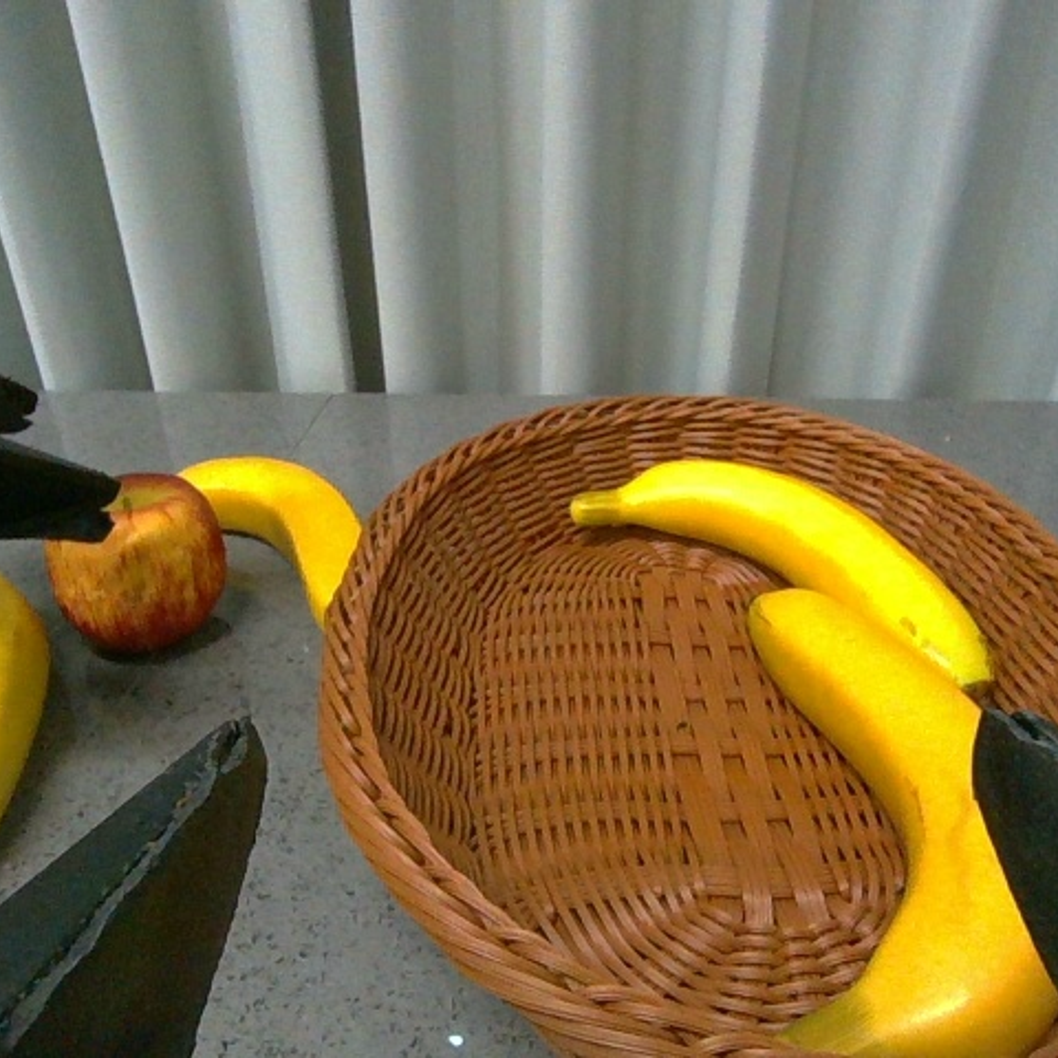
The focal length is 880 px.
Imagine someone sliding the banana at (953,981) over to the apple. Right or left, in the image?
left
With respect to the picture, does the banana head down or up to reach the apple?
up
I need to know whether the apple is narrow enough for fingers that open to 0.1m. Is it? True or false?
True.
